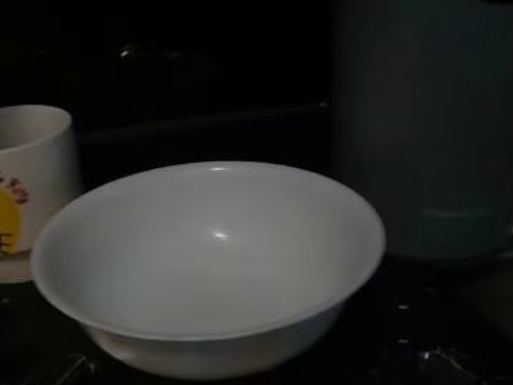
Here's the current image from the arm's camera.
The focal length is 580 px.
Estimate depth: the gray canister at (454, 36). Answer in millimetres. 253 mm.
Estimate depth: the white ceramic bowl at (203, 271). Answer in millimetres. 305 mm.
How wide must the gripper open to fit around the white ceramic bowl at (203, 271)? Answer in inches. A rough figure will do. About 6 in.
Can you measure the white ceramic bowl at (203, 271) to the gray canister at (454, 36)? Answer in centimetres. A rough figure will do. It comes to 16 cm.
